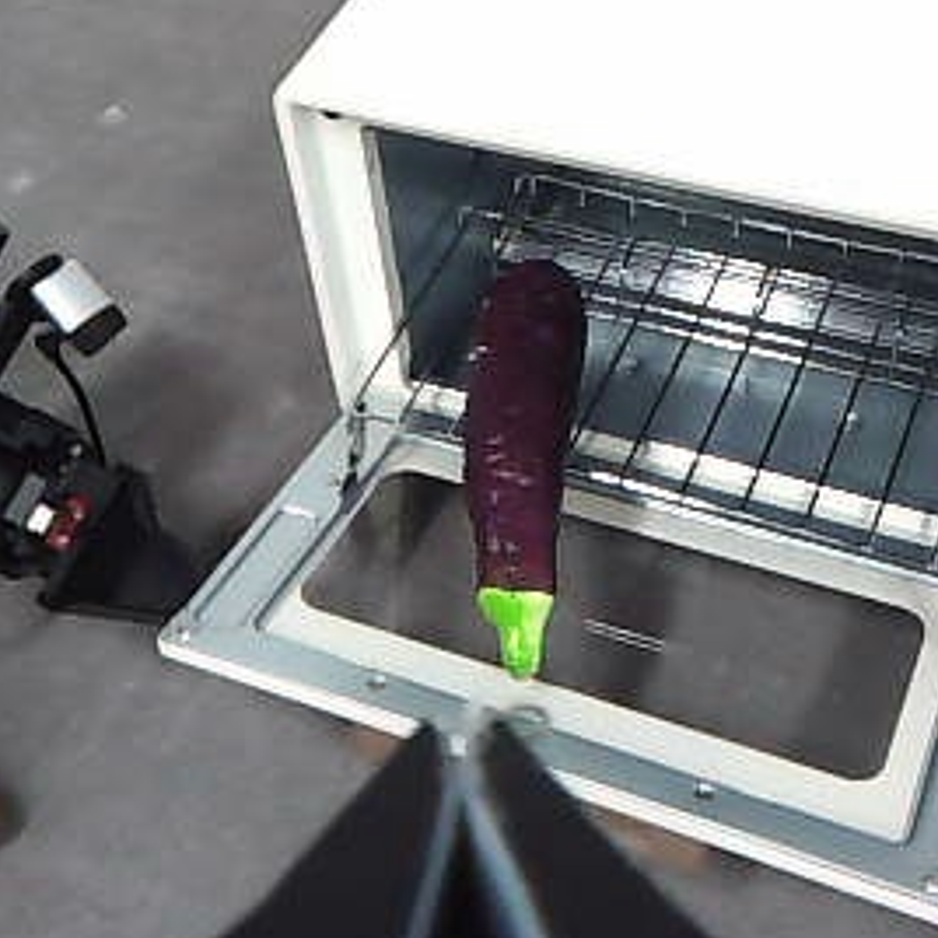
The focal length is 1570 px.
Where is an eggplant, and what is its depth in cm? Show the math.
Location: (530, 337)
Edges: (466, 461), (563, 472)
Apparent size = √((563 − 466)² + (472 − 461)²) = 98 px
Actual size ≈ 3.7 cm
Distance from the camera = focal length × actual size ÷ apparent size = 1570 × 3.7 ÷ 98 = 59.3 cm
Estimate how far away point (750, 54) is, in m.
0.549
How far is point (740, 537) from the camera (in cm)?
63.3
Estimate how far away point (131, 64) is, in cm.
91.8
